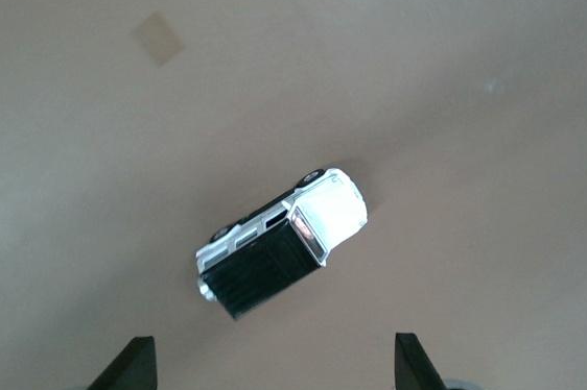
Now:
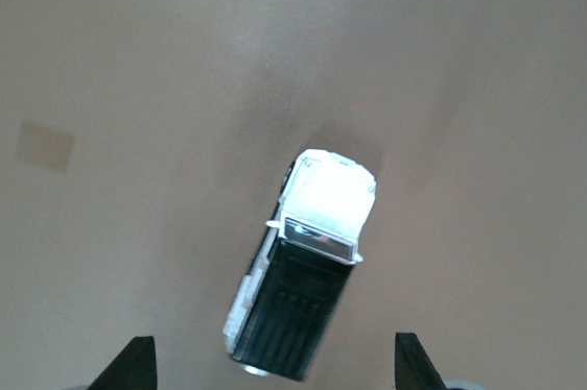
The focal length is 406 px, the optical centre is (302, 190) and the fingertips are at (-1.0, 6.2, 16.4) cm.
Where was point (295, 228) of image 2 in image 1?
[297, 217]
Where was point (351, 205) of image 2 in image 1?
[342, 225]
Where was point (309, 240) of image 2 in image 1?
[301, 231]
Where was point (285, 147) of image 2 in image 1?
[323, 155]
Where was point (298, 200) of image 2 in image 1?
[310, 200]
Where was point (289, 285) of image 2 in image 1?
[271, 252]
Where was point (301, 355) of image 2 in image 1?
[247, 302]
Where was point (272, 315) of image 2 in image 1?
[246, 264]
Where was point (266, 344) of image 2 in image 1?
[229, 281]
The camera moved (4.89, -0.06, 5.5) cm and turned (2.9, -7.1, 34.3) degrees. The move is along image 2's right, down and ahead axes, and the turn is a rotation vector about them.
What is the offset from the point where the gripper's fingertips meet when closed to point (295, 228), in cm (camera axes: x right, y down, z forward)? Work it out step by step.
Match in image 1: (297, 217)
Lens distortion: small
With the camera's turn undone = (297, 217) rotated by (-2.9, 7.1, -34.3) degrees = (367, 220)
Disparity in x = 367 - 295 = 72 px
Pixels from centre = 367 - 302 = 65 px
Depth = (focal length * move right - pixels from centre * move ahead) / disparity = (406 * 4.89 - 65 * 5.5) / 72 = (1985.34 - 357.5) / 72 = 1627.84 / 72 = 22.6 cm
Right of the camera = (x - centre x) * depth / focal length = (295 - 302) * 22.6 / 406 = -0.4 cm
Down from the camera = (y - centre y) * depth / focal length = (228 - 190) * 22.6 / 406 = 2.1 cm
Offset = (right, down, depth) - fingertips = (-0.4, 2.1, 22.6) - (-1.0, 6.2, 16.4) = (0.6, -4.1, 6.2) cm
Would closing now pinch that exact spot? no
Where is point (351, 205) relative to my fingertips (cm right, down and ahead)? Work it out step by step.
Match in image 1: (342, 225)
Lens distortion: small
With the camera's turn undone = (342, 225) rotated by (-2.9, 7.1, -34.3) degrees = (410, 201)
Disparity in x = 410 - 351 = 59 px
Pixels from centre = 410 - 302 = 108 px
Depth = (focal length * move right - pixels from centre * move ahead) / disparity = (406 * 4.89 - 108 * 5.5) / 59 = (1985.34 - 594) / 59 = 1391.34 / 59 = 23.6 cm
Right of the camera = (x - centre x) * depth / focal length = (351 - 302) * 23.6 / 406 = 2.8 cm
Down from the camera = (y - centre y) * depth / focal length = (205 - 190) * 23.6 / 406 = 0.9 cm
Offset = (right, down, depth) - fingertips = (2.8, 0.9, 23.6) - (-1.0, 6.2, 16.4) = (3.8, -5.3, 7.2) cm
Would closing now pinch that exact spot? no
